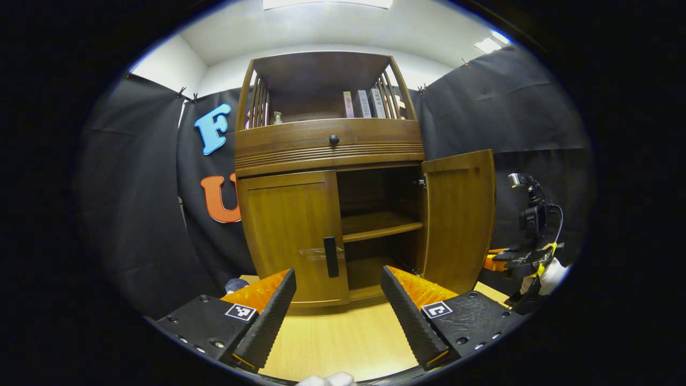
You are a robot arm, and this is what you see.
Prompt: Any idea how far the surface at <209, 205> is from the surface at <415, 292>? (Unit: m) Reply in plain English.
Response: roughly 1.046 m

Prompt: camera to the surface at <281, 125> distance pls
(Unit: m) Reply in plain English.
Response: It's about 0.423 m away.

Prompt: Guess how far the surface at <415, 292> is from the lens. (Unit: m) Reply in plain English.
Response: I'd say 0.093 m.

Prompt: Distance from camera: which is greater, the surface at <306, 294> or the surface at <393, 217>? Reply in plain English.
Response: The surface at <393, 217>, by depth.

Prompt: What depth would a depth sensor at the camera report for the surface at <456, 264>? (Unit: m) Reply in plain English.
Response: That's 0.356 m.

